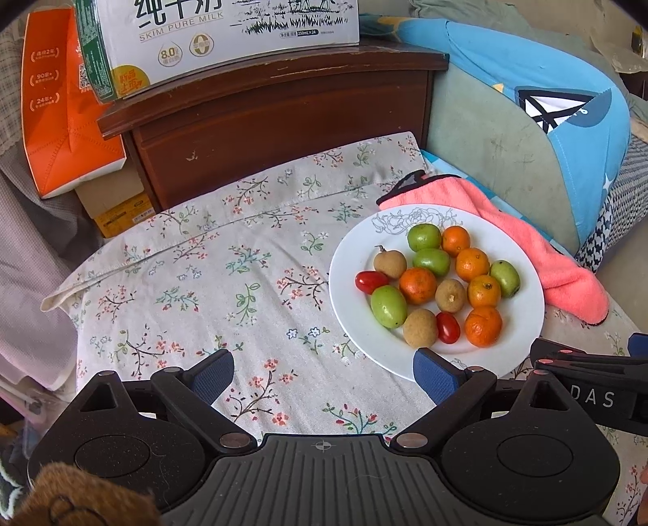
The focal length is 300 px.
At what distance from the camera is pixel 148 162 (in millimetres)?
304

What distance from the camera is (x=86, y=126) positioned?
0.292 meters

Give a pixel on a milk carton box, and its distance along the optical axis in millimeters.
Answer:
(218, 36), 265 millimeters

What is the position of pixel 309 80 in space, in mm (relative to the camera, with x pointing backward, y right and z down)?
(-316, -19, -247)

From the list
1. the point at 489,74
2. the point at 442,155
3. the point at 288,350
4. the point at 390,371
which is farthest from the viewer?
the point at 442,155

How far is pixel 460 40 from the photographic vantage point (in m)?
0.307

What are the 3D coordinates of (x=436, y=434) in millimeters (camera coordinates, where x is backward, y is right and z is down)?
(-62, 27, 37)

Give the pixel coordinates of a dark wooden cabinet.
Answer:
(283, 121)

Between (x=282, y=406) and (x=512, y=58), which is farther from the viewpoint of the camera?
(x=512, y=58)

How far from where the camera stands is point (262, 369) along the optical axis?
22.7 cm

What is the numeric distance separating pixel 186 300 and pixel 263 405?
13.3 centimetres

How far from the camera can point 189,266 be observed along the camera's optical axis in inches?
12.14

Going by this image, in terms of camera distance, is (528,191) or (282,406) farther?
(528,191)

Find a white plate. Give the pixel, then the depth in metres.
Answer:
(522, 323), 0.218 metres

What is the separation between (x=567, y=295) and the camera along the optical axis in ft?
0.749

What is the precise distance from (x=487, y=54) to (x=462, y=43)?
0.164ft

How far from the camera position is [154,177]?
0.321 meters

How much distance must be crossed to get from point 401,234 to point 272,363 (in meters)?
0.179

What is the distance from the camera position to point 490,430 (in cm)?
5.8

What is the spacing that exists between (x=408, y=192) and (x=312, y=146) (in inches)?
6.07
